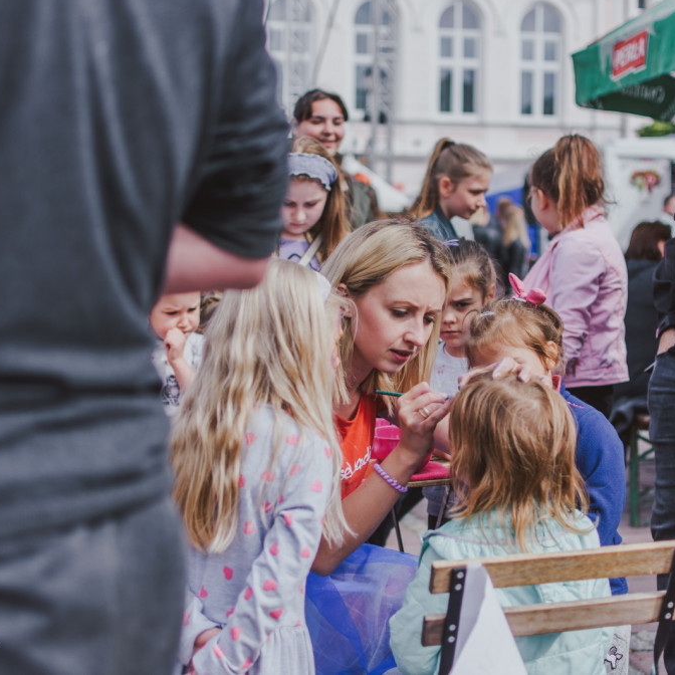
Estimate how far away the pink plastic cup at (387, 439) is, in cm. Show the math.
Opposite edges: (386, 419), (380, 461)
True size ≈ 11.5 cm
Apparent size = sqrt((386 - 380)^2 + (461 - 419)^2) = 42 px
Focal length ≈ 980 px
Distance = focal length * true size / apparent size = 980 * 11.5 / 42 = 268.3 cm
